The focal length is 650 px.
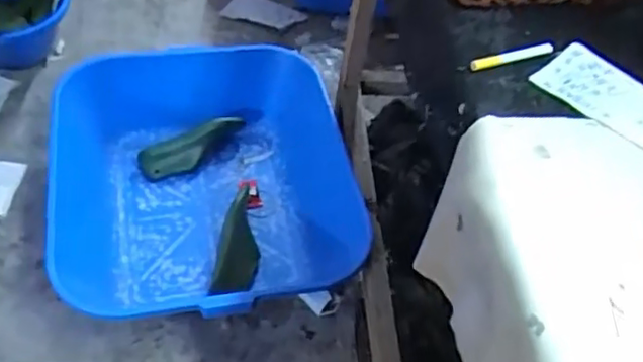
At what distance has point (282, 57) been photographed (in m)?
1.385

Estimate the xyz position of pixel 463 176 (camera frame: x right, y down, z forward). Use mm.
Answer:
(108, -3, 489)

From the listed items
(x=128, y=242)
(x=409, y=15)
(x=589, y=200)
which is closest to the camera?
(x=589, y=200)

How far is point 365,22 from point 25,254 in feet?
2.603

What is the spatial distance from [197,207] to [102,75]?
1.073 ft

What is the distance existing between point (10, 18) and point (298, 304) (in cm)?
83.0

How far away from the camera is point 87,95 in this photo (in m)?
1.306

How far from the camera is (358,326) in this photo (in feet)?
3.786

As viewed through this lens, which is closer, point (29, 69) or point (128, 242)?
point (128, 242)

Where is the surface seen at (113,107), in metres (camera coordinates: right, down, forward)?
(-0.432, -0.152, 1.342)

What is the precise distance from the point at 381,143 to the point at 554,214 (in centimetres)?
90.0

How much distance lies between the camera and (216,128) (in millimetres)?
1350

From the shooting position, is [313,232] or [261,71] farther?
[261,71]

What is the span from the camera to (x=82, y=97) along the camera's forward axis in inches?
51.26

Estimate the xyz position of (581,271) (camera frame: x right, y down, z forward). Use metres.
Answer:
(0.166, 0.058, 0.411)

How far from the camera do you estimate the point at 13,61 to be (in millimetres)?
1557

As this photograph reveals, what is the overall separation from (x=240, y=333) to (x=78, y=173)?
44.2cm

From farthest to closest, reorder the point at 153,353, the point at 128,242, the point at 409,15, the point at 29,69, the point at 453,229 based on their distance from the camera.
the point at 29,69 > the point at 128,242 > the point at 153,353 > the point at 409,15 > the point at 453,229

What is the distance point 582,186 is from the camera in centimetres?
45.6

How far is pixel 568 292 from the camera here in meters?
0.400

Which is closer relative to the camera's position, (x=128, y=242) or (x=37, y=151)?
(x=128, y=242)

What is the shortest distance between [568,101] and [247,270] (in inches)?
29.21

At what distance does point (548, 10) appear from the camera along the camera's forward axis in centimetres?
61.3
